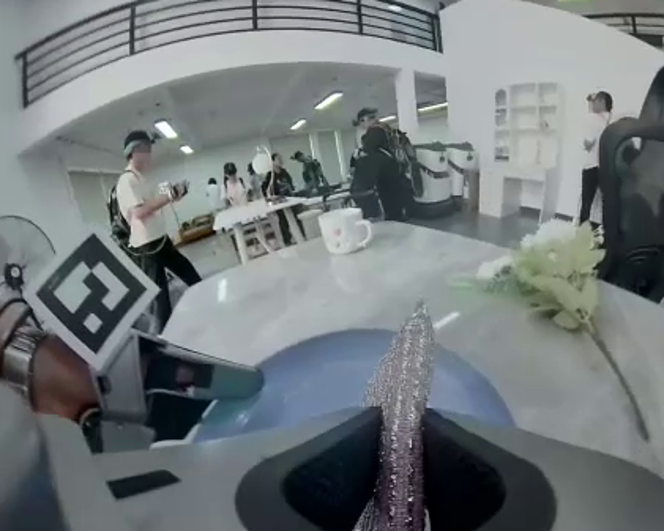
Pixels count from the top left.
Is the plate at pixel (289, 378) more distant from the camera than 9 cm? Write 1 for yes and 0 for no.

1

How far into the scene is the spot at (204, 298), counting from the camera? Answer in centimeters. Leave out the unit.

53.3

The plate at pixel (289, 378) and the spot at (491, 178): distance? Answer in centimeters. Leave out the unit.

365.4

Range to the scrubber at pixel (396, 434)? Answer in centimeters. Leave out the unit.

7.9

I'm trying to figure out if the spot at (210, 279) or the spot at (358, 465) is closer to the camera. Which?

spot at (358, 465)

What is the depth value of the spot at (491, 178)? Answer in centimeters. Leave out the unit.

279.7

